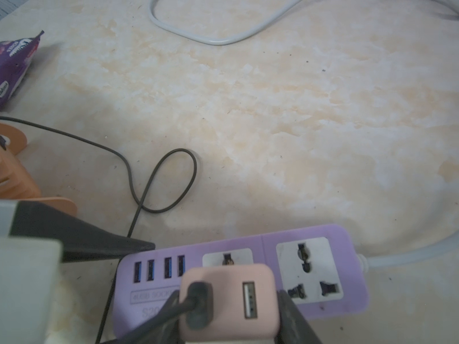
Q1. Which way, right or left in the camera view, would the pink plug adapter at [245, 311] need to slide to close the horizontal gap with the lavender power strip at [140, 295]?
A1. left

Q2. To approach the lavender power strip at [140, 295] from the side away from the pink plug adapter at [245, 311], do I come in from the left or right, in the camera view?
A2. left

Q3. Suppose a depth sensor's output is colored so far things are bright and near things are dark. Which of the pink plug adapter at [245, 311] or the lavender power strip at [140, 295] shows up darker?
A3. the pink plug adapter

